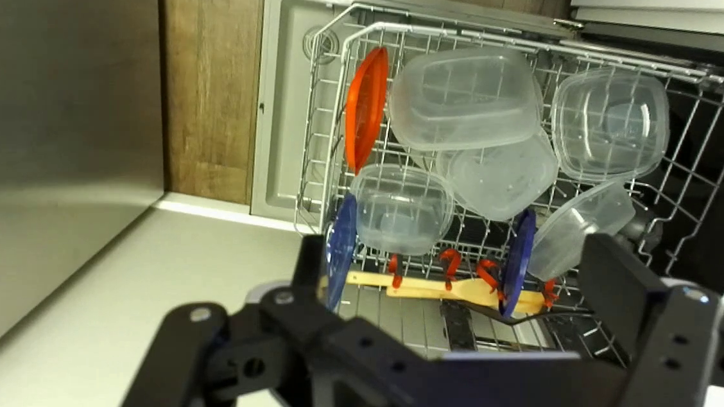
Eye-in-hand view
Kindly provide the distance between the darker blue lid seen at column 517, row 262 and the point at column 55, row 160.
80.5 cm
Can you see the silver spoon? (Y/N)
N
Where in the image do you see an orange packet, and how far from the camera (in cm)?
can't see any orange packet
